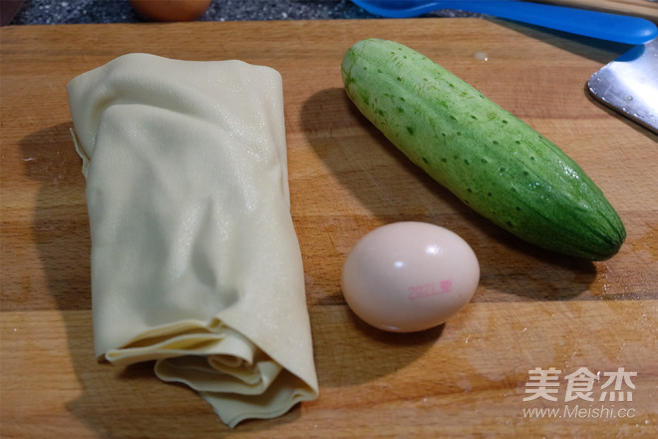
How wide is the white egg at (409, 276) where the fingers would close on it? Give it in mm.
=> 43 millimeters
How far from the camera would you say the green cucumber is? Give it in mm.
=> 411 millimeters
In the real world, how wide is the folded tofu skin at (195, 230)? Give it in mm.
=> 86 millimeters
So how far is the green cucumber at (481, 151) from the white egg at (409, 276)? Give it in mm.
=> 82 millimeters
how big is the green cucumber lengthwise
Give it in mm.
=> 151 millimeters
